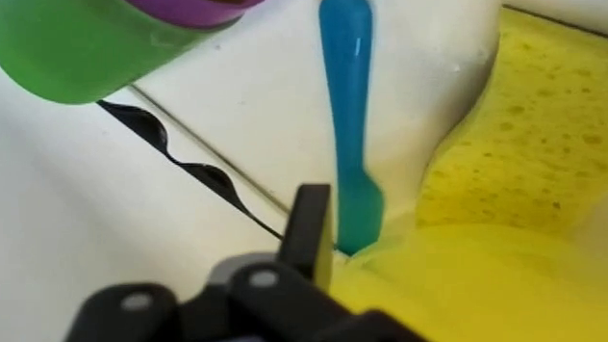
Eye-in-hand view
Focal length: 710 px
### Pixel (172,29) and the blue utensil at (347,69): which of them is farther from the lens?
blue utensil at (347,69)

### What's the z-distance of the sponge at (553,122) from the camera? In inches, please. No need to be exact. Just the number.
11

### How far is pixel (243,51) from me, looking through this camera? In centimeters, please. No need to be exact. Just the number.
32

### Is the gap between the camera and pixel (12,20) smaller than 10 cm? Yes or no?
no

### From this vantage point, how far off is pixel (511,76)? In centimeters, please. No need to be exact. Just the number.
27

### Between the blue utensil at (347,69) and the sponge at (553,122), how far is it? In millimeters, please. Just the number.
90

